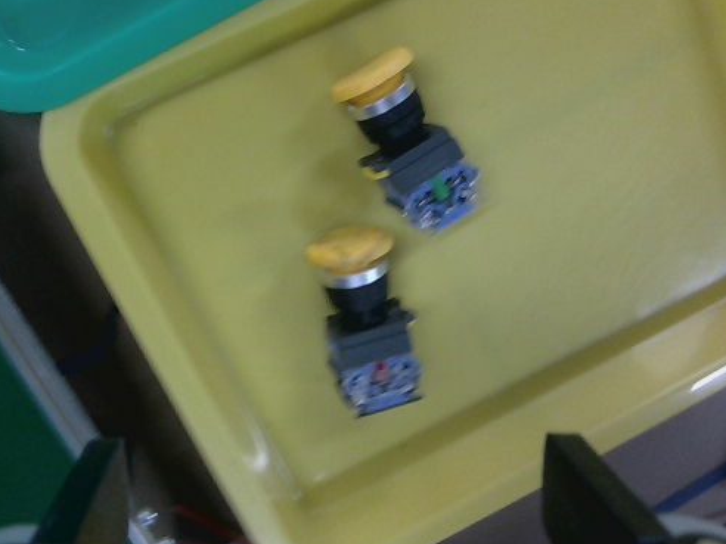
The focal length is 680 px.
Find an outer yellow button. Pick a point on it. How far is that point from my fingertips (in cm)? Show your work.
Where the fingertips would meet: at (332, 456), depth ≈ 16.0 cm
Outer yellow button: at (377, 78), depth ≈ 27.9 cm
Ahead = object depth - fingertip depth = 27.9 - 16.0 = 11.9 cm
Right of the fingertips ≈ 2.6 cm
Down from the fingertips ≈ -11.0 cm
Straight-line distance = sqrt(ahead^2 + right^2 + down^2) = sqrt(11.9^2 + 2.6^2 + (-11.0)^2) = 16.4 cm
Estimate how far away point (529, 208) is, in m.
0.330
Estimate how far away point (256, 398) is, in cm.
32.4
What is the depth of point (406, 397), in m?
0.308
